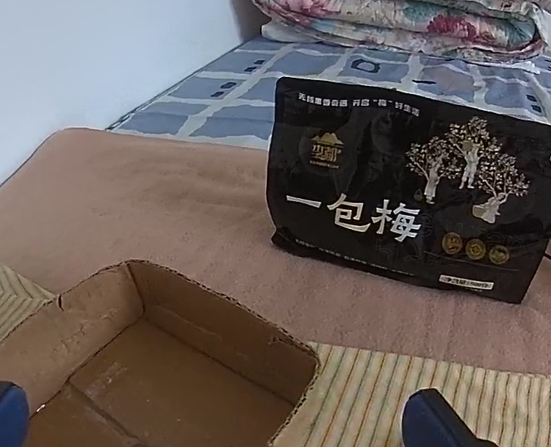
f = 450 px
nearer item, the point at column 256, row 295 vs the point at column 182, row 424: The point at column 182, row 424.
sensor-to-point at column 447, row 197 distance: 33.3 centimeters.
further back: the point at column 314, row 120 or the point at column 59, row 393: The point at column 314, row 120.
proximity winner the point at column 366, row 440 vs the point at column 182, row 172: The point at column 366, row 440.
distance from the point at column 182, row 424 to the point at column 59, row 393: 9.6 centimeters.
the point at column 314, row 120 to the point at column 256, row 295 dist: 14.9 centimeters.
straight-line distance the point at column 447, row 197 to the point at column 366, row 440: 18.8 centimeters.
